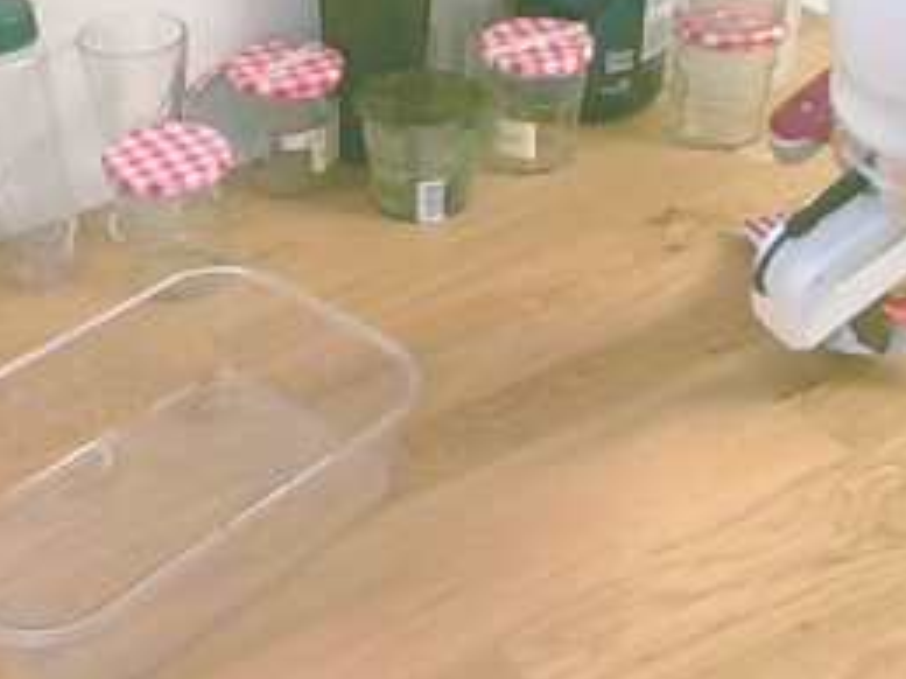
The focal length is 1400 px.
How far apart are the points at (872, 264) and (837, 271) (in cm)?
2.8
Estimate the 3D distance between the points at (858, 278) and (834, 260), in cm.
3.5
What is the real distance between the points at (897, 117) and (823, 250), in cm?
8.3
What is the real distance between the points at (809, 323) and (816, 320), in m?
0.005
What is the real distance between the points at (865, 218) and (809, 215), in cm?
3.0
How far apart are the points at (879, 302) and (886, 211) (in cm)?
9.8
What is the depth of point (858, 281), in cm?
68.3
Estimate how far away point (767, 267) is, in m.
0.657
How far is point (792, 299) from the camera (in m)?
0.665
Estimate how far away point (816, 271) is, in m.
0.653
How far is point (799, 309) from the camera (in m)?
0.671
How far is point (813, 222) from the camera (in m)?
0.647
